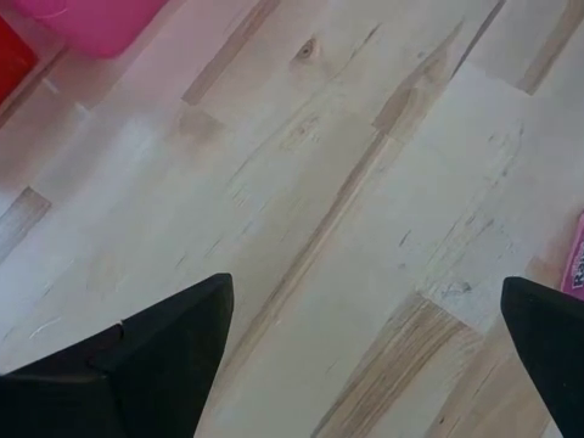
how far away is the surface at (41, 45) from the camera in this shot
About 279mm.
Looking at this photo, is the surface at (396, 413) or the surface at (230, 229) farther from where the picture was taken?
The surface at (230, 229), I'd say.
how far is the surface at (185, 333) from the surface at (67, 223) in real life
Best guess: 195mm.
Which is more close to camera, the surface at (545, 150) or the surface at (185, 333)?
The surface at (185, 333) is nearer.
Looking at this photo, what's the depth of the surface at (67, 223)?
Depth: 244mm.
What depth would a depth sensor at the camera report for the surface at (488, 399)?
Around 178mm.
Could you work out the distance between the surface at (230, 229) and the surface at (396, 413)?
~128mm
